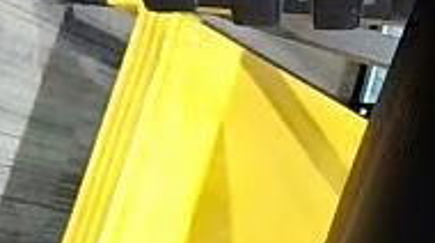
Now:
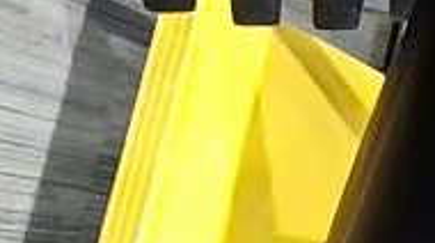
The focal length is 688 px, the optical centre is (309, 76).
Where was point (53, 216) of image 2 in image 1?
[12, 232]
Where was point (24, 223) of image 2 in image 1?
out of view
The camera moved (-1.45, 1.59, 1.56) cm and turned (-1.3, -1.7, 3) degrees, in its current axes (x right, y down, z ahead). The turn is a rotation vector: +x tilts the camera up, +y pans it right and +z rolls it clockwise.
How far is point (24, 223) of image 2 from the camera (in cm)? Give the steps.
Match in image 1: out of view, so can't triangulate
Estimated depth ≈ 66.1 cm
